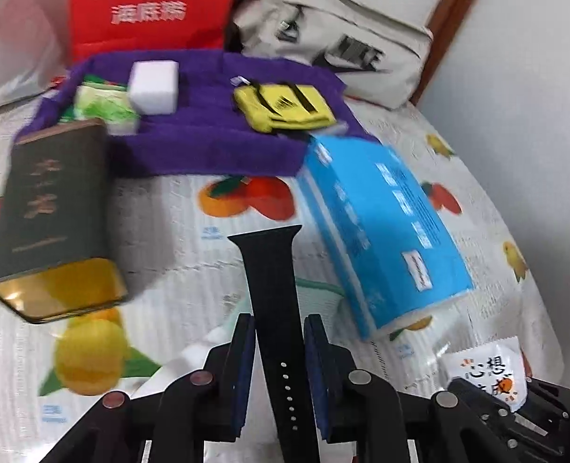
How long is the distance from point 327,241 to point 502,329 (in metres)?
0.230

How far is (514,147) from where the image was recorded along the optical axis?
44.4 cm

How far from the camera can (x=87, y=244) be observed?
0.114 m

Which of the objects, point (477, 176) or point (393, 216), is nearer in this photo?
point (393, 216)

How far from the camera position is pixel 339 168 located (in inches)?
8.28

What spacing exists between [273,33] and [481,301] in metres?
0.435

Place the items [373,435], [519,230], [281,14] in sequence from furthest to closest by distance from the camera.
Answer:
[519,230], [281,14], [373,435]

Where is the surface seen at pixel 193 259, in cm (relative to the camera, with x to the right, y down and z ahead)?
(-6.4, 1.9, 19.5)

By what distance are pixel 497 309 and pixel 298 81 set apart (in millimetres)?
382

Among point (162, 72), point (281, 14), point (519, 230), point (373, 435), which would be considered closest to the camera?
point (373, 435)

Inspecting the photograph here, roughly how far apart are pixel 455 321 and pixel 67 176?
12.72 inches

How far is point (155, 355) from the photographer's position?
14.9cm

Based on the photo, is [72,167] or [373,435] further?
[72,167]

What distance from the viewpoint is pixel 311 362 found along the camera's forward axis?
0.101 m

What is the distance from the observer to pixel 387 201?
0.198 m

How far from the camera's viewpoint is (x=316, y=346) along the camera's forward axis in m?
0.096

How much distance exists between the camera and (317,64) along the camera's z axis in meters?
0.380

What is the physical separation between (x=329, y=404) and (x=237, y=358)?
0.033 meters

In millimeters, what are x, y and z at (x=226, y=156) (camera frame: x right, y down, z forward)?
(-48, -63, 234)

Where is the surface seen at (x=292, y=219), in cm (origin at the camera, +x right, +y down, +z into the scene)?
(0.7, -1.0, 24.3)

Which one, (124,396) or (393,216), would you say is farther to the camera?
(393,216)

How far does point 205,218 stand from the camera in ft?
0.715

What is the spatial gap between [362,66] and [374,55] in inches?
1.15
